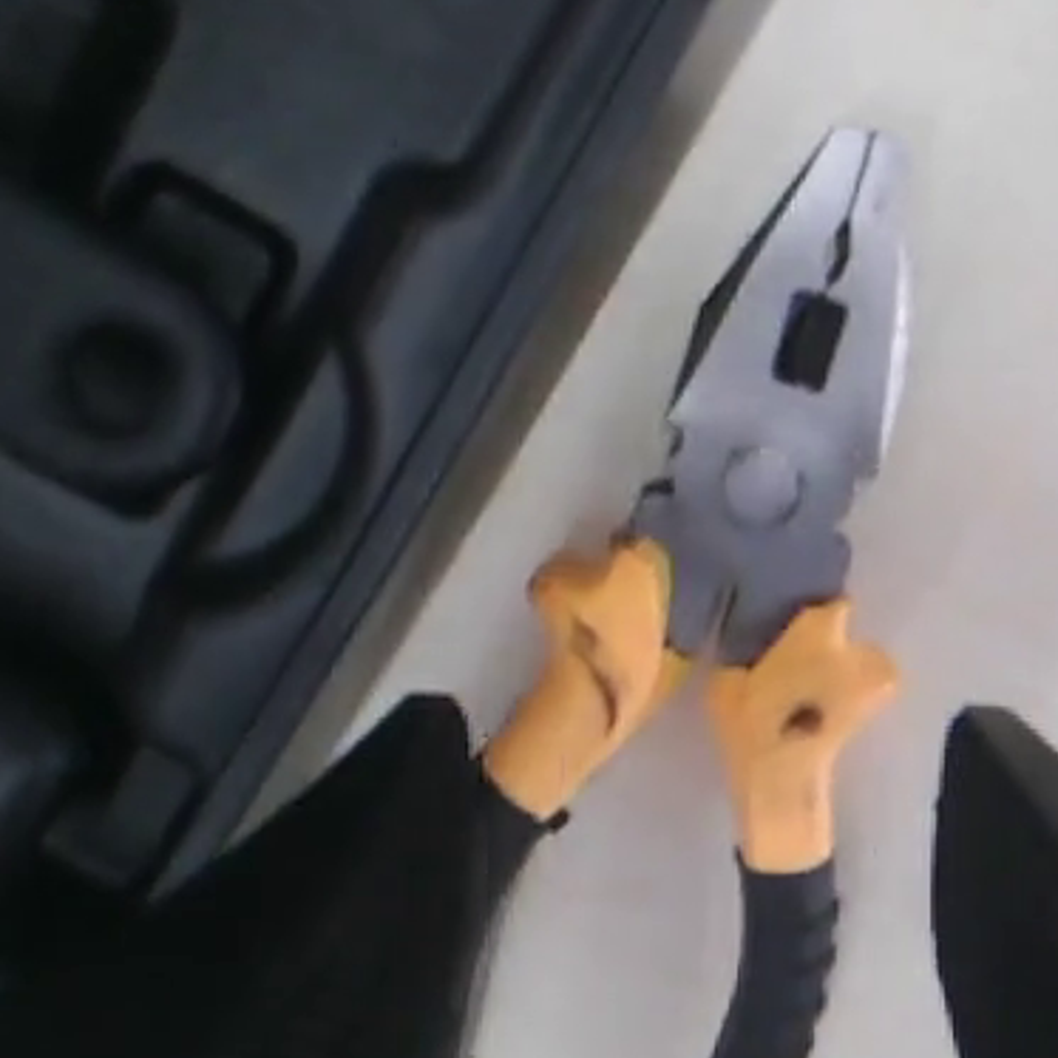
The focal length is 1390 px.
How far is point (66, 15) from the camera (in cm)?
14.5
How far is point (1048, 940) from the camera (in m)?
0.090
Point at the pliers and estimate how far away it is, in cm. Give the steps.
Pixel: (784, 441)
Opposite edges: (536, 608), (896, 688)
Apparent span = sqrt((896 - 536)^2 + (688 - 608)^2) = 369 px
Real span: about 4.4 cm
Distance = focal length * real span / apparent span = 1390 * 4.4 / 369 = 16.6 cm
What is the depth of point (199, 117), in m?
0.161
